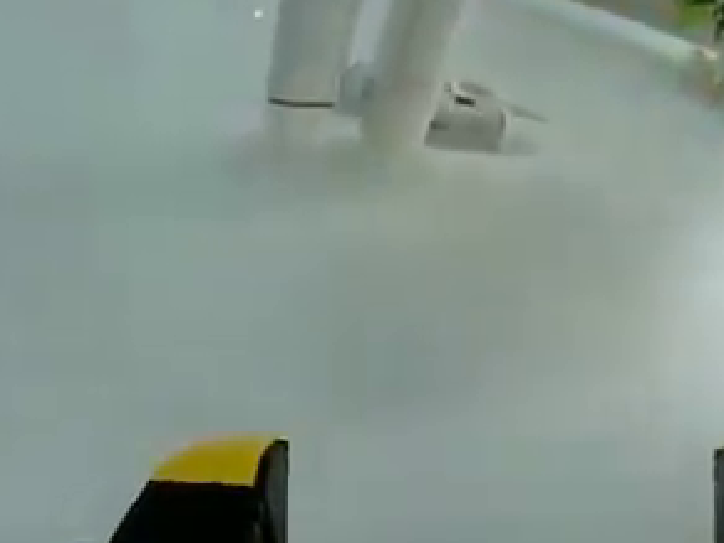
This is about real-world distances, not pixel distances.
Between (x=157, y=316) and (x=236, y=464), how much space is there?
0.423ft

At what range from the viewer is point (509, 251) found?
0.964ft

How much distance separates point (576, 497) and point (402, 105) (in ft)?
0.761

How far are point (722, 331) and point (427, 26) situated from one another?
0.263m

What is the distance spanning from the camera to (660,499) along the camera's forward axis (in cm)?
18.3

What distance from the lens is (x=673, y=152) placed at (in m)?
0.491

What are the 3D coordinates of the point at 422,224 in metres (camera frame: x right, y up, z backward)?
(0.035, 0.027, -0.297)

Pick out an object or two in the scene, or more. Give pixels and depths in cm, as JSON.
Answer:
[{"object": "white table", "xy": [440, 331], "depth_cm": 24.0}, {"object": "small jar", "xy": [469, 112], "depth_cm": 35.7}]

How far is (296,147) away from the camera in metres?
0.321

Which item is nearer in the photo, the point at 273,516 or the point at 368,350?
the point at 273,516

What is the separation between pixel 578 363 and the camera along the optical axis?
23.8cm

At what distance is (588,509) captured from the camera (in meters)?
0.178

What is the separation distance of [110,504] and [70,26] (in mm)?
432

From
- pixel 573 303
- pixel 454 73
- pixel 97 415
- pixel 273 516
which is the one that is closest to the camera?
pixel 273 516

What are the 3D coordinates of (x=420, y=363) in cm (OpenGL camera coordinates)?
(2.4, -4.0, -22.4)

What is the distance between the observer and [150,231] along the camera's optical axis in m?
0.248

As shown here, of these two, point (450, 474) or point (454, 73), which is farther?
point (454, 73)

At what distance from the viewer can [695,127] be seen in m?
0.592
